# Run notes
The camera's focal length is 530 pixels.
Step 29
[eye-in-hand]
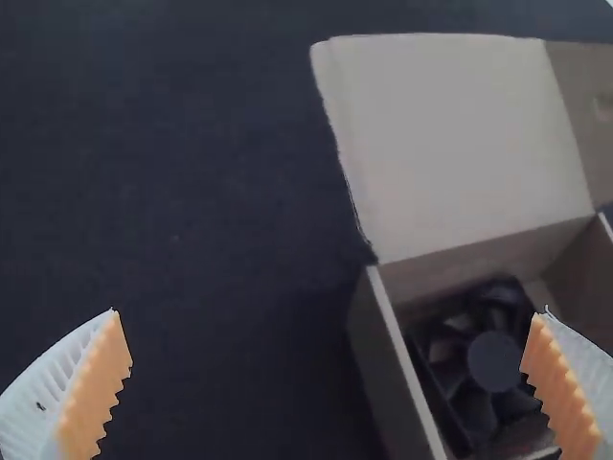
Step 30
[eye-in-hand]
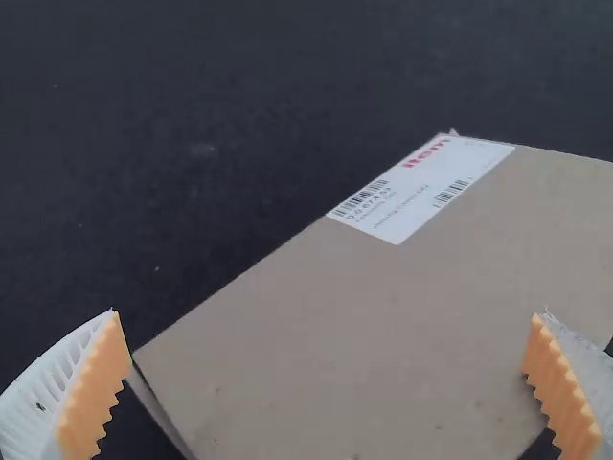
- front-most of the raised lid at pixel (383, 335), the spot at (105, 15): The raised lid at pixel (383, 335).
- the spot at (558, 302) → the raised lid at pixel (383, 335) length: 0.058 m.
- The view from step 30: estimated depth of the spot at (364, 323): 0.171 m.
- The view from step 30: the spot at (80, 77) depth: 0.331 m.
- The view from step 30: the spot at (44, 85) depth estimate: 0.324 m.
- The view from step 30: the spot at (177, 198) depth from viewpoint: 0.304 m.
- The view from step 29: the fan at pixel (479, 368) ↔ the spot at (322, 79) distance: 0.200 m.
